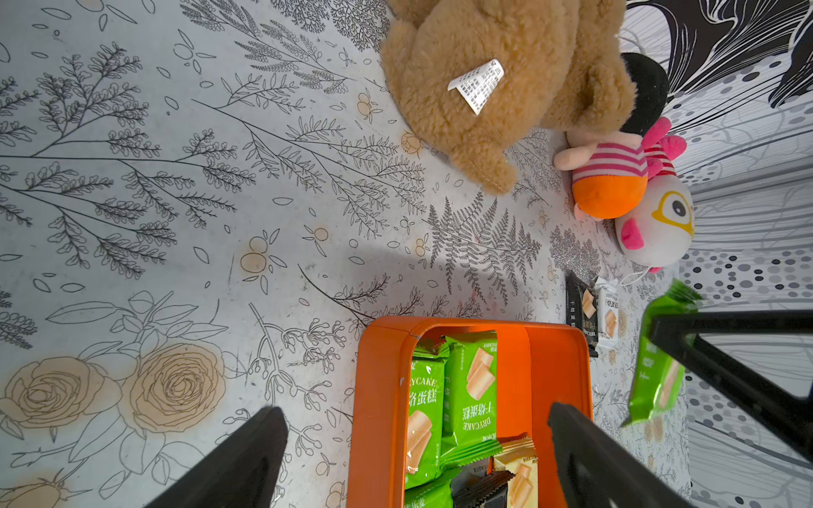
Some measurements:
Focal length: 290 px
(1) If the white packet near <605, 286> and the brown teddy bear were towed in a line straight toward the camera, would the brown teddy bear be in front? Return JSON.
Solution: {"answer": "yes"}
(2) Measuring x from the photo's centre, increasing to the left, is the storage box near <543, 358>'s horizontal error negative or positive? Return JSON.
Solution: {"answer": "negative"}
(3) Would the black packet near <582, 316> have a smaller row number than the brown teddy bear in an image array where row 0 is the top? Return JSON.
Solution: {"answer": "no"}
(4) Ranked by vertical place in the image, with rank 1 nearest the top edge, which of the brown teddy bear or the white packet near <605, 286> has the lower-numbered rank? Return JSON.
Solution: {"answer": "the brown teddy bear"}
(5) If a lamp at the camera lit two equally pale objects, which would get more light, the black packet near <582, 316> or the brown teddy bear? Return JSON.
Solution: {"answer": "the brown teddy bear"}
